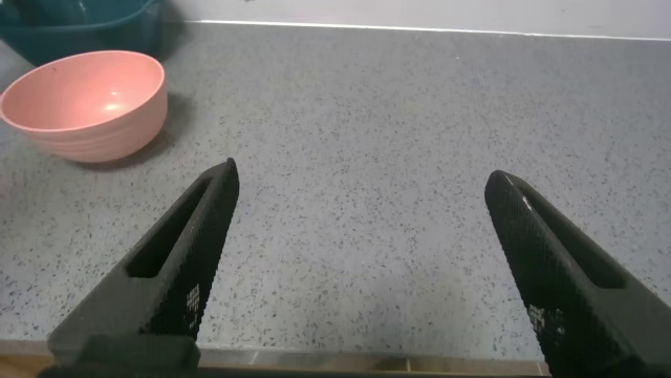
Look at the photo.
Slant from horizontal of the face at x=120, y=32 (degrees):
68
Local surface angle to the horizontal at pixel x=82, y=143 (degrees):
75
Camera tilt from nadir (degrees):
44
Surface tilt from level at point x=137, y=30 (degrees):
67
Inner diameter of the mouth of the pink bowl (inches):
5.3
